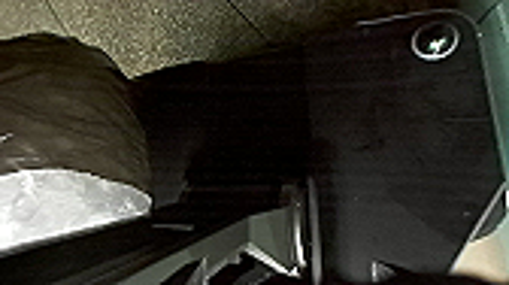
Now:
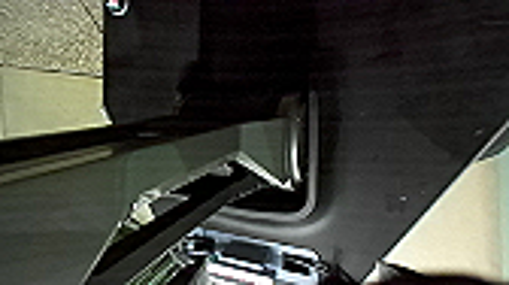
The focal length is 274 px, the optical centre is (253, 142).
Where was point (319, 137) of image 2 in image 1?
[320, 222]
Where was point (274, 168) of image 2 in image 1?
[280, 255]
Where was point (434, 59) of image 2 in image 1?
[414, 149]
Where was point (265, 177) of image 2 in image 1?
[271, 265]
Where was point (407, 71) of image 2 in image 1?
[392, 160]
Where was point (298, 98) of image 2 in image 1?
[297, 184]
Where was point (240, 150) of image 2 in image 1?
[250, 241]
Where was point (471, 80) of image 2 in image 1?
[449, 167]
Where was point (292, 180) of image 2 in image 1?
[297, 267]
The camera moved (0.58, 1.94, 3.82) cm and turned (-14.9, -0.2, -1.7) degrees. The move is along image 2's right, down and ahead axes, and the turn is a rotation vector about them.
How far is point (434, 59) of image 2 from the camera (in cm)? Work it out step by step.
In image 1: (414, 149)
Lens distortion: small
Without the rotation = (414, 149) rotated by (14.9, 0.2, 1.7) degrees = (420, 82)
Parallax in y = 82 - 59 = 23 px
Pixels from centre = 82 - 142 = -60 px
Depth = (focal length * move down - pixels from centre * move ahead) / parallax = (274 * 1.94 - (-60) * 3.82) / 23 = (531.56 - (-229.2)) / 23 = 760.76 / 23 = 33.1 cm
